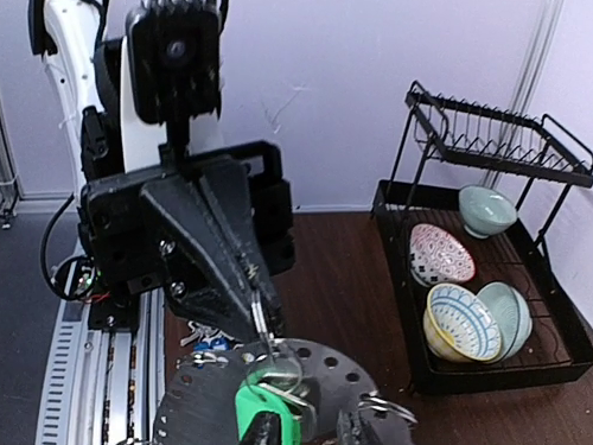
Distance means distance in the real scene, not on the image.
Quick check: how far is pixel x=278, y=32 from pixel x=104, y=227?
around 53.1cm
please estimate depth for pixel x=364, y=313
around 56.6cm
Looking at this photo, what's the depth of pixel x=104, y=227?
around 16.0cm
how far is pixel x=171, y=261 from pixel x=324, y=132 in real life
around 59.1cm
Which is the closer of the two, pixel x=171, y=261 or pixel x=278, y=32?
pixel x=171, y=261
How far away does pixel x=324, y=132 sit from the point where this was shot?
around 72.1cm
